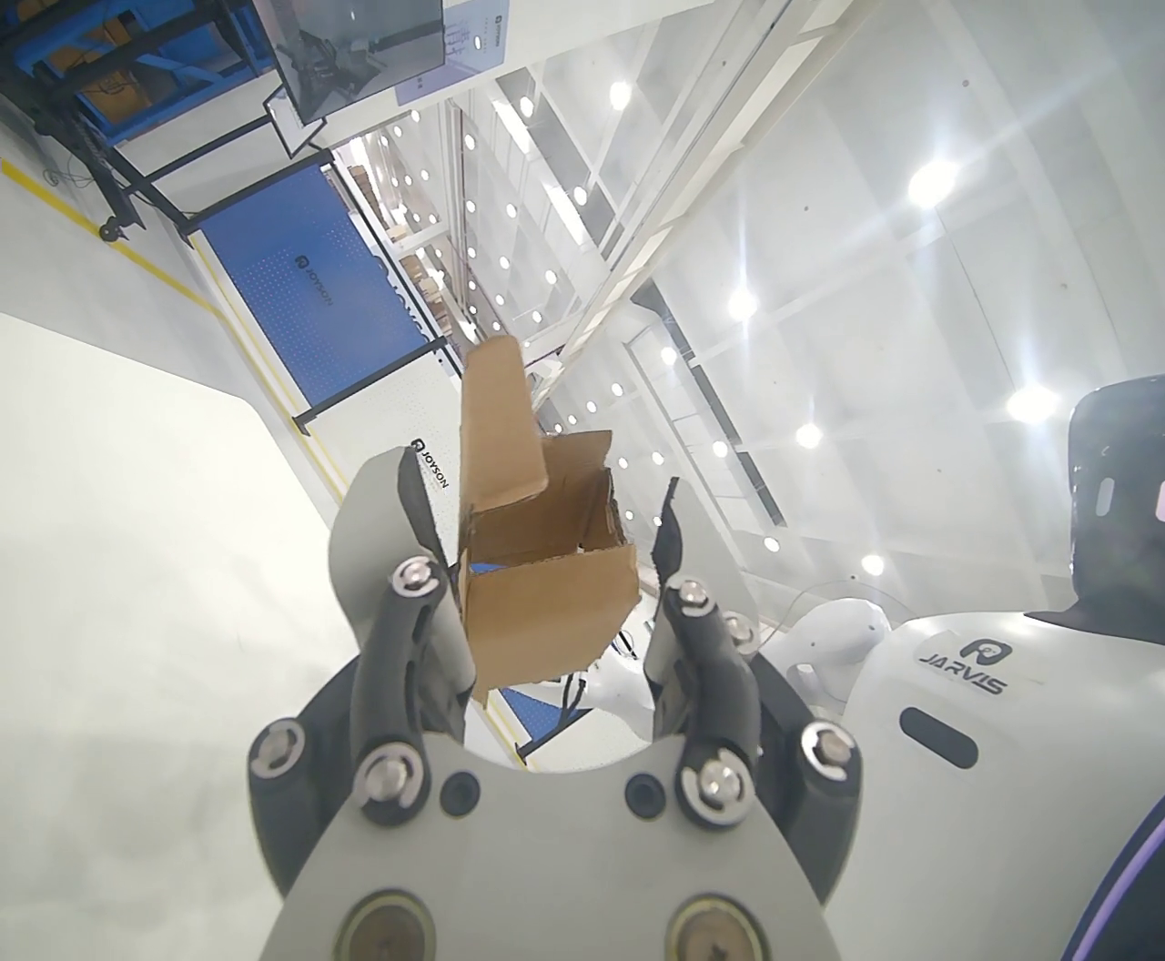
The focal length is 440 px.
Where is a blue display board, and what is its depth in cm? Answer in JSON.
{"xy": [288, 245], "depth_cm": 283.2}
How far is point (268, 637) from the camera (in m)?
0.394
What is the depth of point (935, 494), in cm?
385.8
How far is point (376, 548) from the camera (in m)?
0.097
